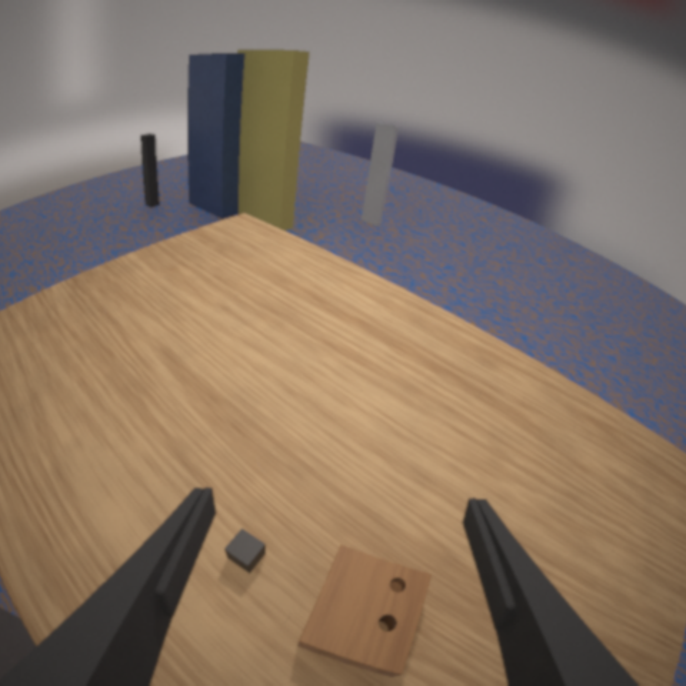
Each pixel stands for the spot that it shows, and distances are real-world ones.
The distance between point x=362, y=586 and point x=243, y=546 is 9 centimetres.
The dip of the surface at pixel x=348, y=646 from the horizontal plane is 0 deg.
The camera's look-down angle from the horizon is 39 deg.
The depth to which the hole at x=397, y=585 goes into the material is 1 centimetre.
